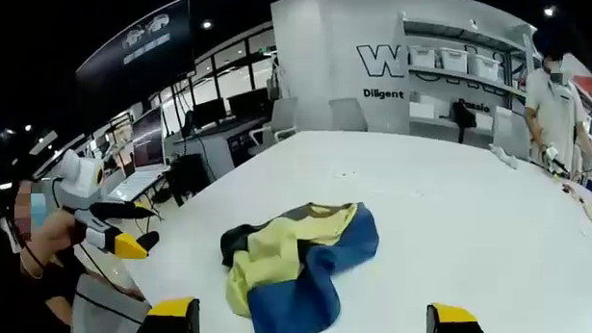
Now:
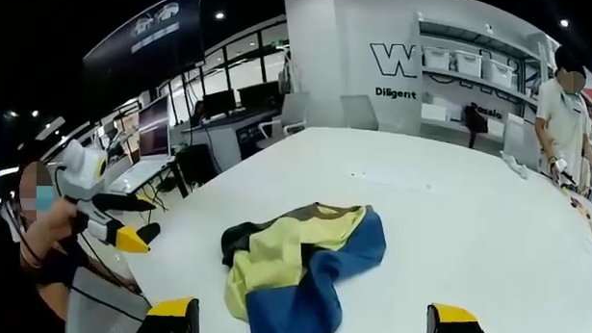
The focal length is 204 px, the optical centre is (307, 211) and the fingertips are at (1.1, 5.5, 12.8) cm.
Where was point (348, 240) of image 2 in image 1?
[342, 235]
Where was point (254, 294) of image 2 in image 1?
[255, 291]
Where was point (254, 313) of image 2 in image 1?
[256, 308]
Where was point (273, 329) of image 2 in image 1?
[275, 322]
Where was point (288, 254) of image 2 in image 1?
[285, 250]
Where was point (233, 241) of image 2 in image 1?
[232, 242]
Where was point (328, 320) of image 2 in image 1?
[327, 310]
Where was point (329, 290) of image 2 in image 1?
[326, 283]
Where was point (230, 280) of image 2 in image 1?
[231, 279]
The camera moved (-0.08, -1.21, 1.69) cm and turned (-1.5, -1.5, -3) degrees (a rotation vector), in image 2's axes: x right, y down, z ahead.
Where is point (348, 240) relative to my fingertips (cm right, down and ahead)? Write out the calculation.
In image 1: (342, 235)
Lens distortion: small
With the camera's turn undone = (342, 235) rotated by (1.5, 1.5, 3) degrees = (346, 232)
Disparity in y = 232 − 240 = -8 px, too small to triangulate
Depth ≈ 36.2 cm
Right of the camera = (x − centre x) × depth / focal length = (348 − 307) × 36.2 / 204 = 7.3 cm
Down from the camera = (y − centre y) × depth / focal length = (240 − 211) × 36.2 / 204 = 5.1 cm
From the fingertips = (right, down, depth) − fingertips = (7.3, 5.1, 36.2) − (1.1, 5.5, 12.8) = (6.2, -0.4, 23.4) cm
Is that point where the fingertips would close? no
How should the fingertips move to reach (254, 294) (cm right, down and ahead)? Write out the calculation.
In image 1: (255, 291)
Lens distortion: too large to triangulate
Depth ≈ 26.0 cm
Right of the camera ≈ -7.4 cm
Down from the camera ≈ 11.7 cm
From the fingertips = (right, down, depth) − fingertips = (-7.4, 11.7, 26.0) − (1.1, 5.5, 12.8) = (-8.5, 6.2, 13.2) cm
Is that point where the fingertips would close? no
